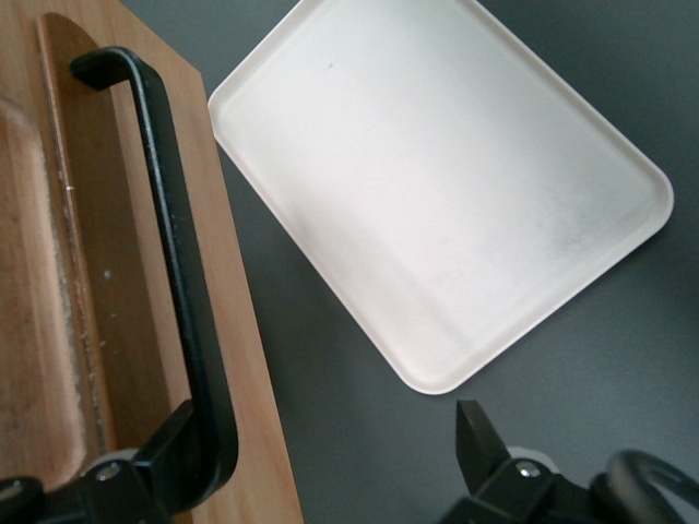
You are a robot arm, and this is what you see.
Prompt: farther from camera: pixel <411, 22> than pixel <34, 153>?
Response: Yes.

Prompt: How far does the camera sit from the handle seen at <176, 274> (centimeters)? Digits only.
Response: 14.1

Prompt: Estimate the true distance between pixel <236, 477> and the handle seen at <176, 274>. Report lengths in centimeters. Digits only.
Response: 8.8

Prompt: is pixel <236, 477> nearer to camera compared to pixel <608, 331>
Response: Yes.

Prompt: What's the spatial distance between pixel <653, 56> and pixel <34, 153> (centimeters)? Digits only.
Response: 43.2

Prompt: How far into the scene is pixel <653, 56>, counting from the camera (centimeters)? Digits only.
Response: 34.4

